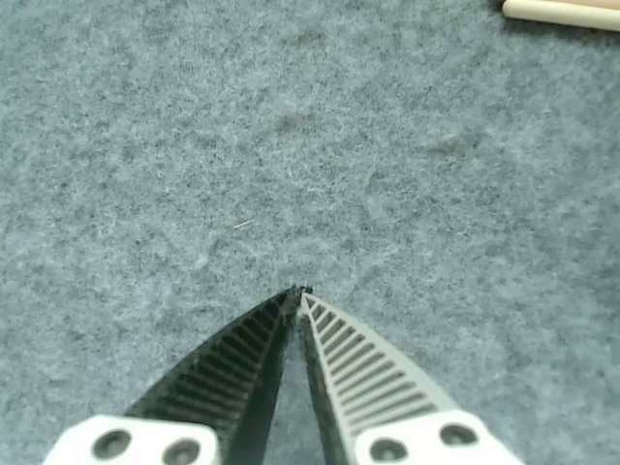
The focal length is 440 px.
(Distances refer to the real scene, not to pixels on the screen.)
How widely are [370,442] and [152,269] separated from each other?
10.1 centimetres

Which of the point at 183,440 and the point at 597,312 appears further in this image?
the point at 597,312

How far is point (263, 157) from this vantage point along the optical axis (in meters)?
0.147

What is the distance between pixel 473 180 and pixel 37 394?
0.161 meters

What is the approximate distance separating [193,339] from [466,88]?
0.119 meters

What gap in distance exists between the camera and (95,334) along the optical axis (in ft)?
0.491

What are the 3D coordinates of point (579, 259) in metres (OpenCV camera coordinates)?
(0.078, 0.008, 0.127)

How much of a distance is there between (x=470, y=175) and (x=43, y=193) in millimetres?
149

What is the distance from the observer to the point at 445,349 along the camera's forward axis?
5.13 inches

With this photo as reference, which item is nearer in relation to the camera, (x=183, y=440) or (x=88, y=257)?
(x=183, y=440)

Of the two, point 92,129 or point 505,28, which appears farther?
point 92,129

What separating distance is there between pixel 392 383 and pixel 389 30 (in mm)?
112

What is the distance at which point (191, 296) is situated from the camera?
145mm

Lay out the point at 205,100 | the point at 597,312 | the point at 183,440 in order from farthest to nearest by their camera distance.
the point at 205,100, the point at 597,312, the point at 183,440

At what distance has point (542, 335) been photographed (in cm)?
12.6

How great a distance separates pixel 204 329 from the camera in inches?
5.65

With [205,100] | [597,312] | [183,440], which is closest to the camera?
[183,440]

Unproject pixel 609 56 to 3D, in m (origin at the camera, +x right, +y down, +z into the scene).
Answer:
(0.091, -0.053, 0.132)

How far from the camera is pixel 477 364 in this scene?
0.421ft

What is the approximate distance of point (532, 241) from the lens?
130 millimetres

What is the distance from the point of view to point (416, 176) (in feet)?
0.452

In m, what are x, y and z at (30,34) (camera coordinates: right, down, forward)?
(-0.108, -0.077, 0.169)

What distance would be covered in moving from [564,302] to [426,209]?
1.84 inches
